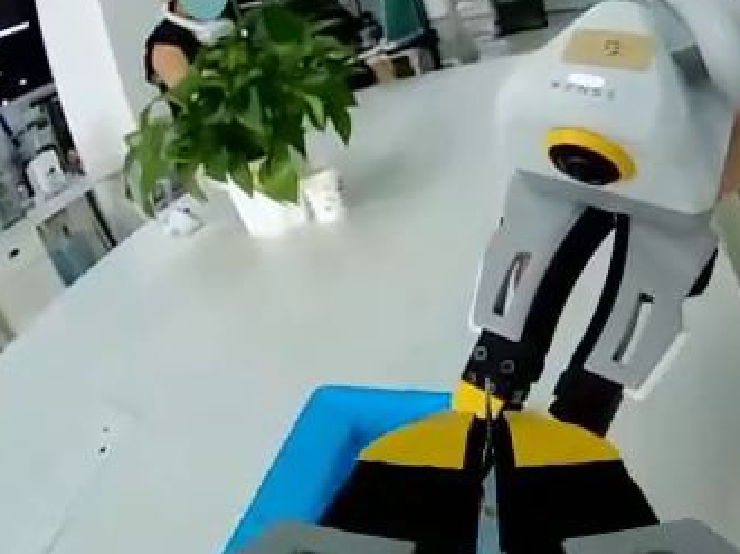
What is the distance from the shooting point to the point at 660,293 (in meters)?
0.14

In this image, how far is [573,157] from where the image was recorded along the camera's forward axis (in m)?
0.12

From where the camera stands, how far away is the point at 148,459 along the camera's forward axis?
0.40 m

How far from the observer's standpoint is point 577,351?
154 millimetres

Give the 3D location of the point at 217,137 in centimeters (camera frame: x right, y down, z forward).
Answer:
(-21.8, -18.2, 61.4)

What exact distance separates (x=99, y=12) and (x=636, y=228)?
332.7cm

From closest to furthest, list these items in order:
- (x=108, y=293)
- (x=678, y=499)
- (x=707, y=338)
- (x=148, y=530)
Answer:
(x=678, y=499) → (x=707, y=338) → (x=148, y=530) → (x=108, y=293)

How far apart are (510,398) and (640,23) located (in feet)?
0.45

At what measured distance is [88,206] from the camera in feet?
10.65

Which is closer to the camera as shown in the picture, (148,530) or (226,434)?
(148,530)

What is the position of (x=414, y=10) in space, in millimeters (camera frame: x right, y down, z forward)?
(136, -1045, 1648)

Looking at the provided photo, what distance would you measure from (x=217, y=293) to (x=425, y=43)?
150.8 cm

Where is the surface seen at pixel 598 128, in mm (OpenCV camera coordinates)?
(58, -38, 106)

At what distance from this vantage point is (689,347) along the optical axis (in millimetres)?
288

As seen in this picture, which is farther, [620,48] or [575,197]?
[575,197]

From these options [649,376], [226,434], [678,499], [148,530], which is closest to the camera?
[649,376]

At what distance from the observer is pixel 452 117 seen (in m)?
1.02

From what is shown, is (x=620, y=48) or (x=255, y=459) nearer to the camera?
(x=620, y=48)

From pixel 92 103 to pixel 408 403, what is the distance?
3394 millimetres

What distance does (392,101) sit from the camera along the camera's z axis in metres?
1.40

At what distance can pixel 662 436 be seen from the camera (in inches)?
9.61

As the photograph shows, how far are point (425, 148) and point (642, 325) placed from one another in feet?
2.60

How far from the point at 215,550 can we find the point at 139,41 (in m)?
3.26
